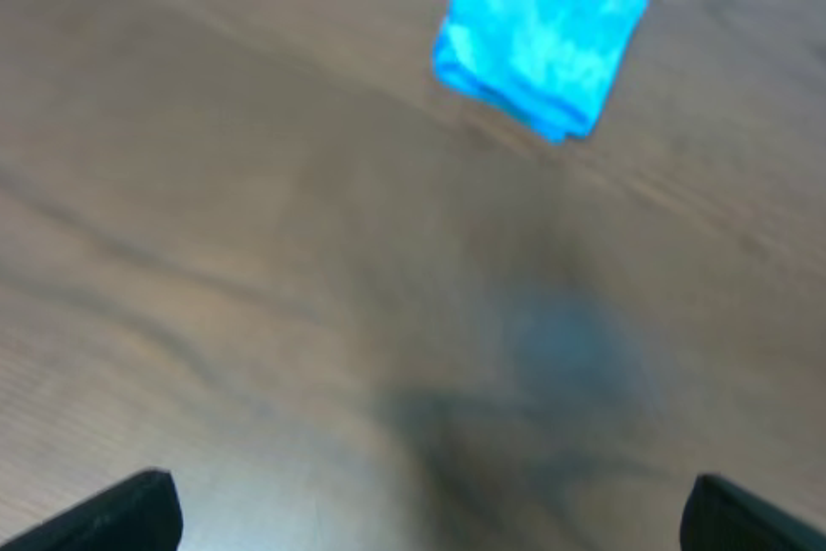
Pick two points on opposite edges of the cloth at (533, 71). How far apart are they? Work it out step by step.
Physical size ≈ 13.6 cm
Edges: (436, 71), (616, 71)
Apparent size = 616 - 436 = 180 px
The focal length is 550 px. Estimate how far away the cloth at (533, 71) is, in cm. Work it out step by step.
Depth = focal length · physical size / apparent size = 550 · 13.6 / 180 = 41.6 cm
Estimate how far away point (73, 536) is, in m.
0.069
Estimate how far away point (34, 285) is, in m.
0.330
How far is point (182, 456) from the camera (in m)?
0.302
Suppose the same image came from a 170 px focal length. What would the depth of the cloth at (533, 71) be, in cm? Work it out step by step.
Depth = focal length · physical size / apparent size = 170 · 13.6 / 180 = 12.8 cm
